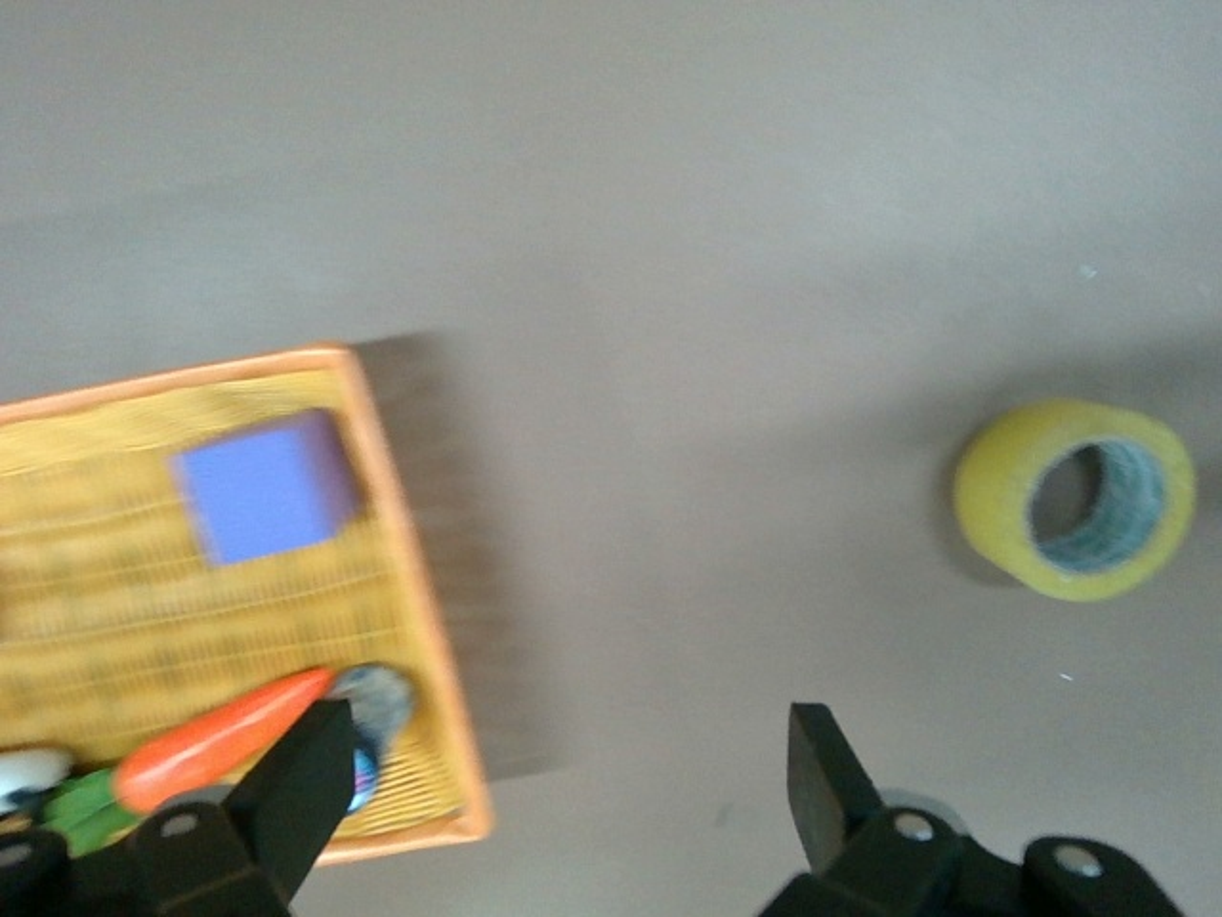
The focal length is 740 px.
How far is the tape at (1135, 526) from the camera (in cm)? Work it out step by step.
Actual size ~ 10.6 cm
Edge pixels: (1049, 595), (1096, 404)
Size in the image = sqrt((1096 - 1049)**2 + (595 - 404)**2) = 197 px
Depth = focal length * actual size / size in the image = 740 * 10.6 / 197 = 39.8 cm
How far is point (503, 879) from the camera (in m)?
0.498
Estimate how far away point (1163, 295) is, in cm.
42.5
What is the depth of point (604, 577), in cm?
45.1
